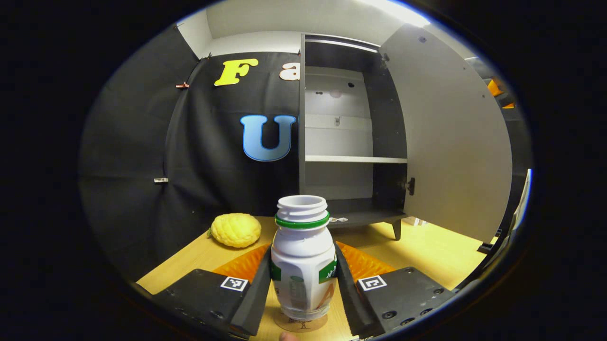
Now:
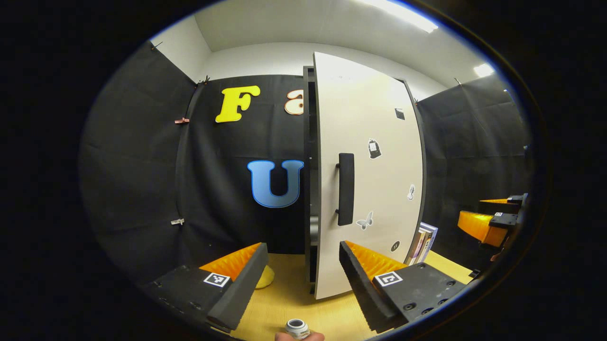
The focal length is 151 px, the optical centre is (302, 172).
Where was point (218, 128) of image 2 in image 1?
[216, 90]
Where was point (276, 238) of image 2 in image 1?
[263, 199]
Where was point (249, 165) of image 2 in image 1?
[242, 119]
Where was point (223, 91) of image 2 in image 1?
[224, 62]
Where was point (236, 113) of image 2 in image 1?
[234, 78]
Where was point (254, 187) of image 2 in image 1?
[245, 140]
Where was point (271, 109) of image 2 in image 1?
[266, 75]
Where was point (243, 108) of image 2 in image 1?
[242, 74]
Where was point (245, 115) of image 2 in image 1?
[243, 79]
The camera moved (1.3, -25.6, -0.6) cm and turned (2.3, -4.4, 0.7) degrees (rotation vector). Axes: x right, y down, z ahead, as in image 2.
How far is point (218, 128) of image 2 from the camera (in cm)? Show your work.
Match in image 1: (216, 90)
Lens distortion: too large to triangulate
Estimated depth ≈ 80.1 cm
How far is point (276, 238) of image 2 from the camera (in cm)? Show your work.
Match in image 1: (263, 199)
Lens distortion: too large to triangulate
Estimated depth ≈ 82.0 cm
